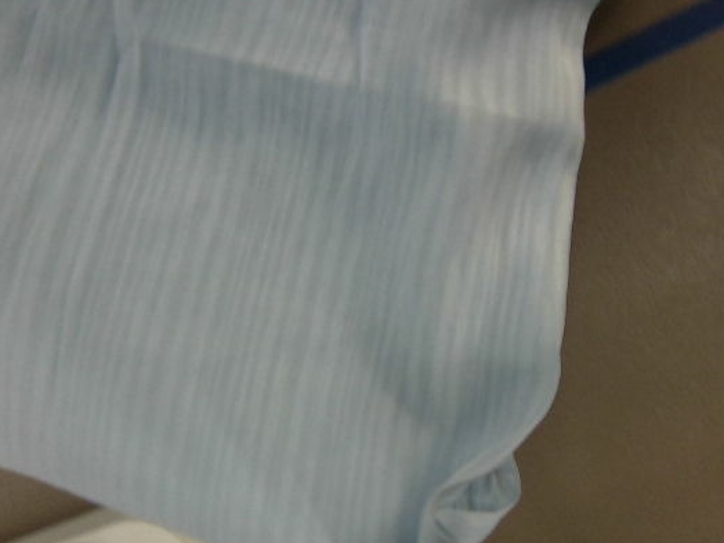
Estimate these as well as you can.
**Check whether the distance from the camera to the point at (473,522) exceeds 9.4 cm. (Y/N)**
Y

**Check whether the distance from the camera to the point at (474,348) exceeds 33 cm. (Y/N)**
N

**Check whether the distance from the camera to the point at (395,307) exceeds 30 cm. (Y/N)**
N

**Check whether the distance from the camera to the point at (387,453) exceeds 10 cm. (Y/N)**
Y

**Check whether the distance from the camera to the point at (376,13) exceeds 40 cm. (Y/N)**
N

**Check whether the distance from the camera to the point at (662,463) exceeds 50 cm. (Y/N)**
N

